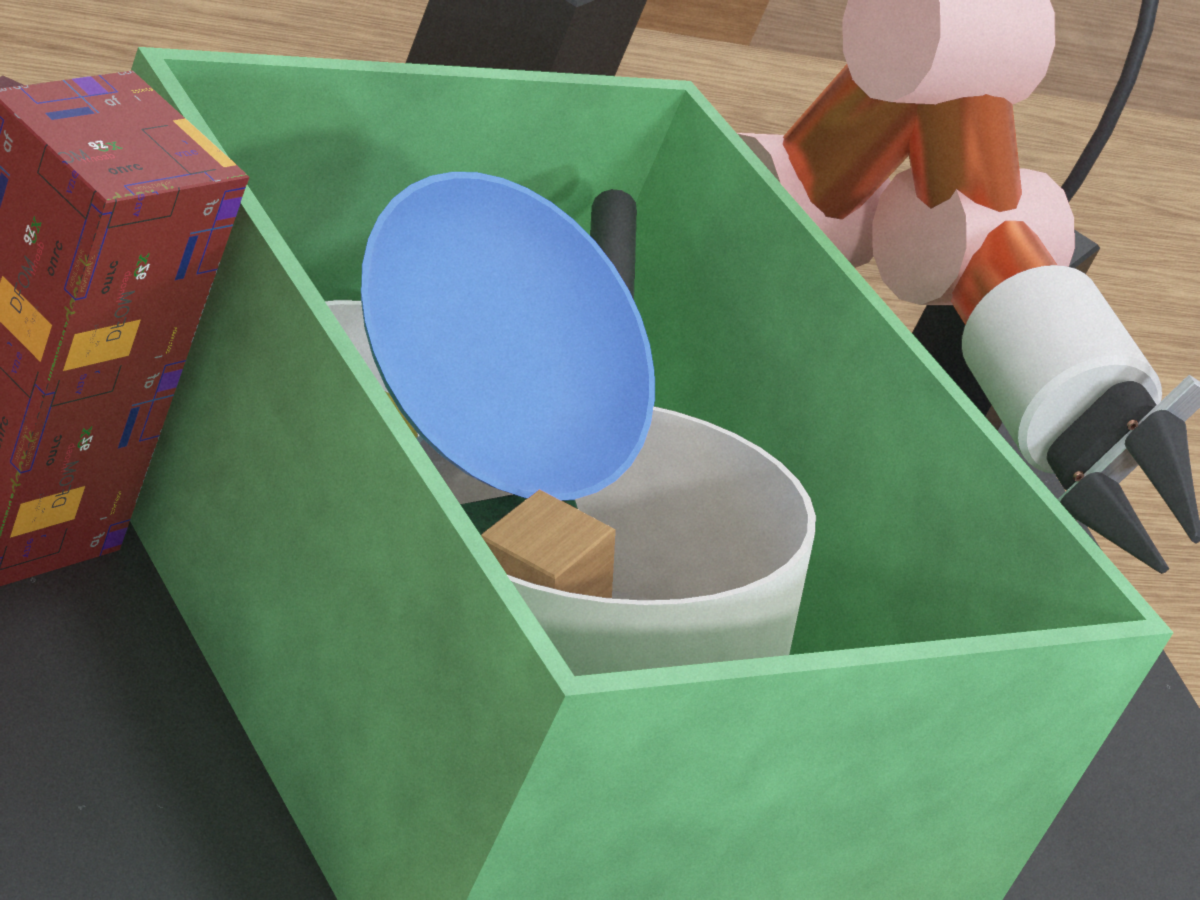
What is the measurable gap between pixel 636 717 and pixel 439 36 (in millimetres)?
658

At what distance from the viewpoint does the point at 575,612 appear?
1.014 m

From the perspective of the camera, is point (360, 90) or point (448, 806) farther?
point (360, 90)

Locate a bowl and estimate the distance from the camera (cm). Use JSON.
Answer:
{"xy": [507, 336], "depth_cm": 114.7}

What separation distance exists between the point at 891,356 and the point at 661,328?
0.171 m

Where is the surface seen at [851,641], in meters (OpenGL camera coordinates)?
(0.115, -0.088, -1.232)

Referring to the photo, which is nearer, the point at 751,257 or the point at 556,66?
the point at 751,257

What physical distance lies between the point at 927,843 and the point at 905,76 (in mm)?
360

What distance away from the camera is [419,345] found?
3.656ft

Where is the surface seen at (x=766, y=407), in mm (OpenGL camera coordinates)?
(79, 20, -1276)

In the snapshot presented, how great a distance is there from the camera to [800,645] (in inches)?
49.67

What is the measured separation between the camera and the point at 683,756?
970 mm

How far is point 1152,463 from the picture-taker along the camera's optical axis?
3.884 ft

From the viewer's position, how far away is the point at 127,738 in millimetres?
1066

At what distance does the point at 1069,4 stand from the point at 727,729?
4.006m

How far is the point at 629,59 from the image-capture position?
5.687ft

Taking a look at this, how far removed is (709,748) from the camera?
3.198 feet

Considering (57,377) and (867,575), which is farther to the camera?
(867,575)
